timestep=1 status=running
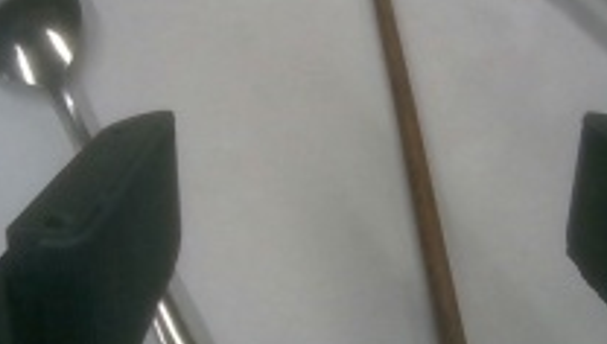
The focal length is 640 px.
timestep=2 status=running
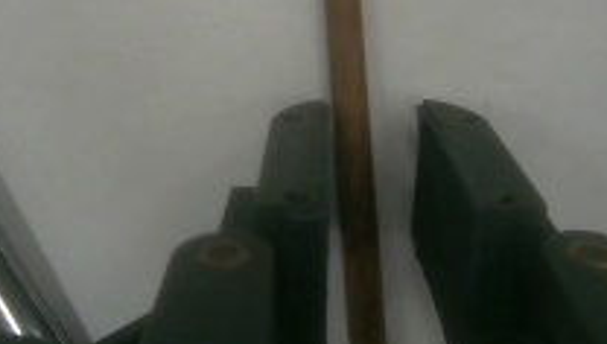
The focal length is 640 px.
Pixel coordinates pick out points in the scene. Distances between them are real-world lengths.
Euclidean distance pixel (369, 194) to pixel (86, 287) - 5.6 centimetres
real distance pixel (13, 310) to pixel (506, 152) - 9.1 centimetres
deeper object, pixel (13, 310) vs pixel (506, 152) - Pixel (13, 310)
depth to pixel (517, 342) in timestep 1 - 16.4 centimetres
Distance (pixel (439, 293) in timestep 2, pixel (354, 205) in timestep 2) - 1.9 centimetres
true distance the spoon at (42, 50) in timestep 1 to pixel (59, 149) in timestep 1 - 3.7 centimetres
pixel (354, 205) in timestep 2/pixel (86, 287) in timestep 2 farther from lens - Pixel (86, 287) in timestep 2
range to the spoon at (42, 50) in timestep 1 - 20.7 centimetres
